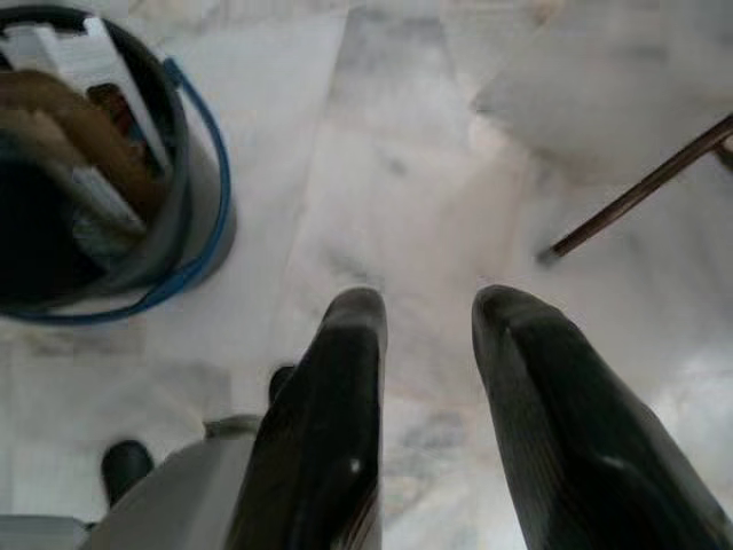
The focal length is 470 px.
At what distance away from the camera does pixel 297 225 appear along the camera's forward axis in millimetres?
712

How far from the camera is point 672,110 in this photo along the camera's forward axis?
2.774 ft

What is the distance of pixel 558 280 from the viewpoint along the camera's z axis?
0.73m

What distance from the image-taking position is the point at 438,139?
731 mm

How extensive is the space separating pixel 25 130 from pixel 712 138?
29.50 inches

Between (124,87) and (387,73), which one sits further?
(387,73)

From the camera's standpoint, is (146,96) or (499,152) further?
(499,152)

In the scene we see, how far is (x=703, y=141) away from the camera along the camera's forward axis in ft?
1.81

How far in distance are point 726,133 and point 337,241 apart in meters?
0.51

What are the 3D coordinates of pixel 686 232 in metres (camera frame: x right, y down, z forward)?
(0.563, -0.063, 0.806)

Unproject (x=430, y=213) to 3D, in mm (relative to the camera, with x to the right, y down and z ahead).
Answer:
(103, -85, 725)

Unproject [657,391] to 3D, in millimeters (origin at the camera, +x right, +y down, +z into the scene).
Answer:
(474, 198, 743)

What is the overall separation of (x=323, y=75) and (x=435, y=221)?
0.946 feet

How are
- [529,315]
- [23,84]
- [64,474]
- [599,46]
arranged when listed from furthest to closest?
[599,46], [64,474], [23,84], [529,315]

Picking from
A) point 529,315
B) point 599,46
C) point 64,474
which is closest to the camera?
point 529,315

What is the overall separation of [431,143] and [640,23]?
482 millimetres

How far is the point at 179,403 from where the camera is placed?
689mm

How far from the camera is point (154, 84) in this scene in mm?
468

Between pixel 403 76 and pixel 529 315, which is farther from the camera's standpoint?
pixel 403 76

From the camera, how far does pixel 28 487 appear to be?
0.68 meters

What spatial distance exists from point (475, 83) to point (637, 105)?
32.1 cm

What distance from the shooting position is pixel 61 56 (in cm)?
43.9

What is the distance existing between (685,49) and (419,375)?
2.554 ft
